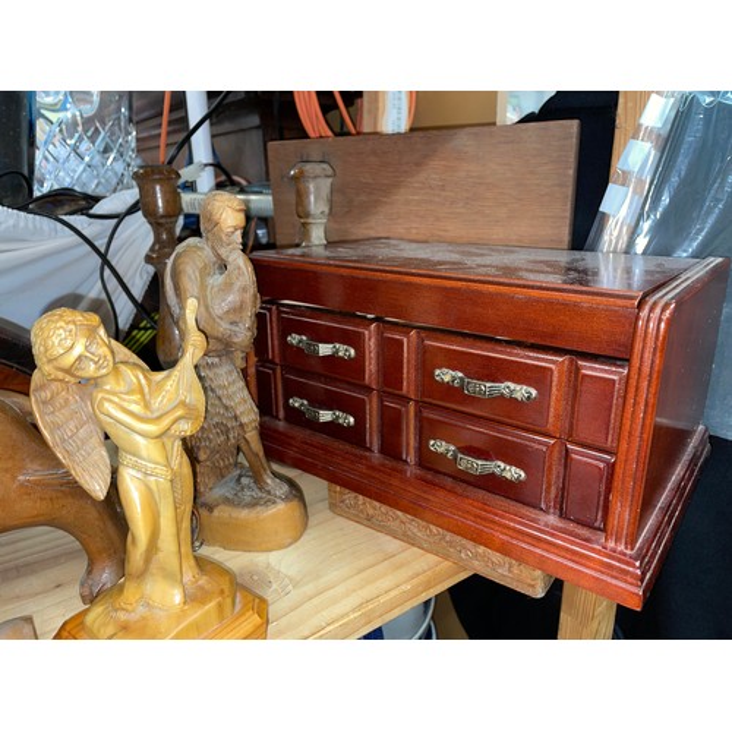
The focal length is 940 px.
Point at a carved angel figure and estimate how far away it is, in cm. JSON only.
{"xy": [142, 442], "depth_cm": 60.5}
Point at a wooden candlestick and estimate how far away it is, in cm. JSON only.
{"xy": [163, 242], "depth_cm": 81.4}
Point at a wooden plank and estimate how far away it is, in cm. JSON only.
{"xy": [441, 185], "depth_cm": 89.7}
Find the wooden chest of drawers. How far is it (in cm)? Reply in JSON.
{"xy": [498, 394], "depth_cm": 69.2}
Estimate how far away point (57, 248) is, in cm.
96.7
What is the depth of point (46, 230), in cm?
96.2
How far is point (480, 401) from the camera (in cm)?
70.7
